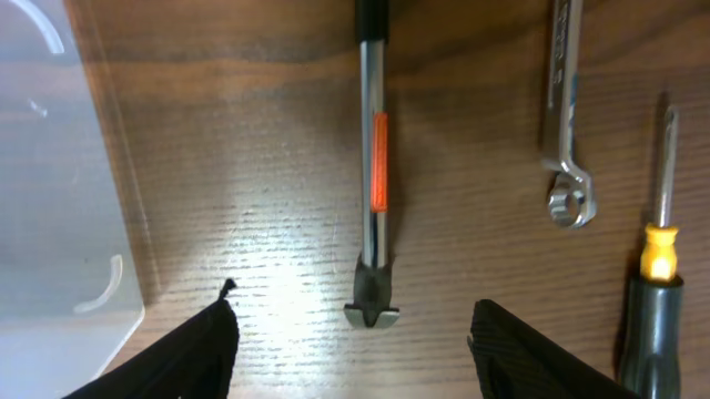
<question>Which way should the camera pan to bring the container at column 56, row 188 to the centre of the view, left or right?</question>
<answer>Left.</answer>
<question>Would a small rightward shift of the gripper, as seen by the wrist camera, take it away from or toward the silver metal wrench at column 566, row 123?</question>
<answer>Toward.</answer>
